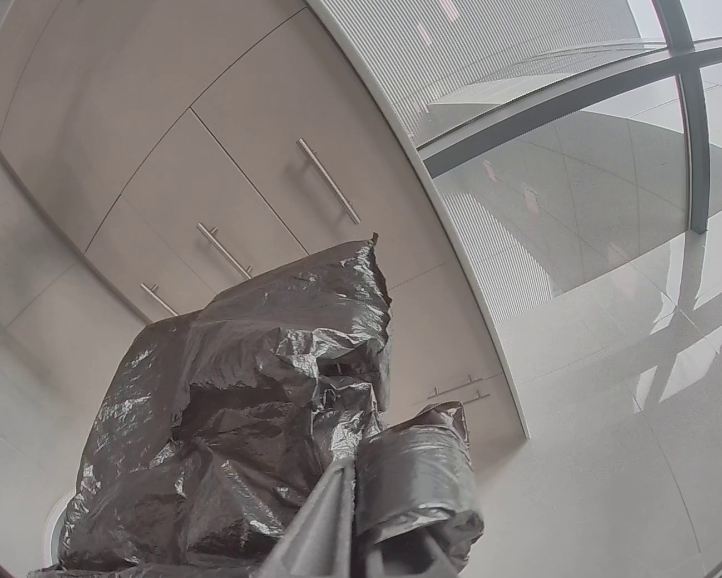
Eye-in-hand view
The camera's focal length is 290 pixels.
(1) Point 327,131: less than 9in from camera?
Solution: No
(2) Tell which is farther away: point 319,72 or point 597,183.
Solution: Point 597,183
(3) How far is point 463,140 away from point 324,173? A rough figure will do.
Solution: 22in
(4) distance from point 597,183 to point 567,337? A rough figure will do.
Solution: 24in
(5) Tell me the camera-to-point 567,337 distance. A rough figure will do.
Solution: 40in
